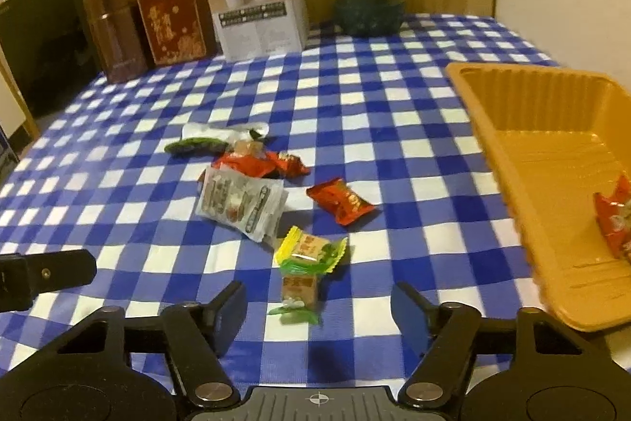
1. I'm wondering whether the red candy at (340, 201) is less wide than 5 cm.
yes
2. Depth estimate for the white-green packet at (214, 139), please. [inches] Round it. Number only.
14
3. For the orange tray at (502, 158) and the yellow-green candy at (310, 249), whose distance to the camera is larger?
yellow-green candy
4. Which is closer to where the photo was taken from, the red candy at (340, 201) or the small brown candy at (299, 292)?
small brown candy
